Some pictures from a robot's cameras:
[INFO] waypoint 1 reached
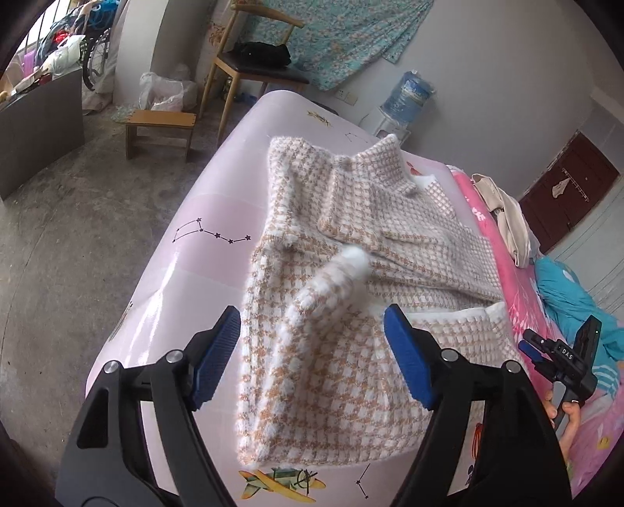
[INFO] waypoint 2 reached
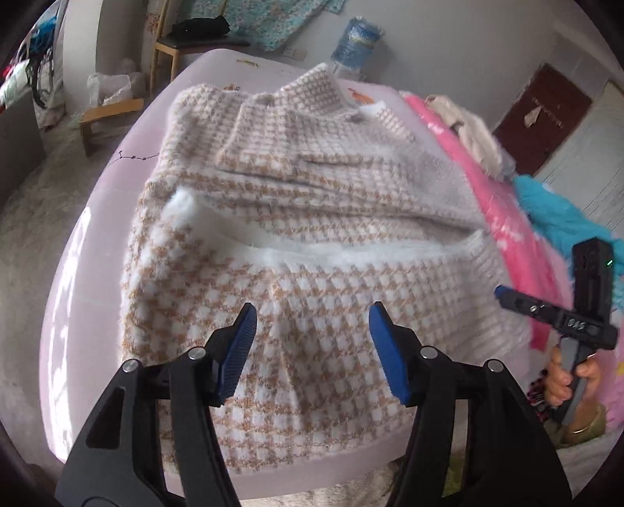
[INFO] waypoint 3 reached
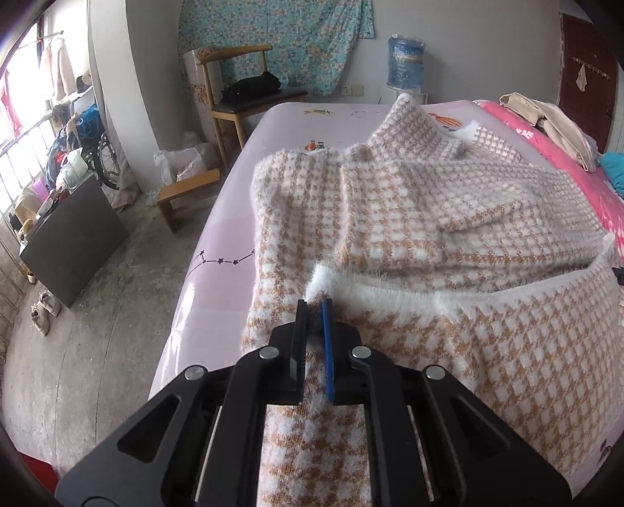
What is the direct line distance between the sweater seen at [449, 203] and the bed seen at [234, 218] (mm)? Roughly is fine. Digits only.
194
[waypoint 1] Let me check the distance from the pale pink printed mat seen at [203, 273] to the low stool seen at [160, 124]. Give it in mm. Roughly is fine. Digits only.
869
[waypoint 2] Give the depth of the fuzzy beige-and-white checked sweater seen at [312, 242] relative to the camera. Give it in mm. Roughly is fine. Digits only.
191
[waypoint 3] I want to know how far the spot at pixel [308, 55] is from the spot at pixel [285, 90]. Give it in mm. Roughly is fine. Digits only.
566
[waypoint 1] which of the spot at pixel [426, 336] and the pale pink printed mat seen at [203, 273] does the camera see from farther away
pale pink printed mat seen at [203, 273]
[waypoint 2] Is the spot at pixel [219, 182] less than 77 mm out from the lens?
no
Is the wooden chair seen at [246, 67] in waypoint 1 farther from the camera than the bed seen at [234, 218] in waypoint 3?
yes
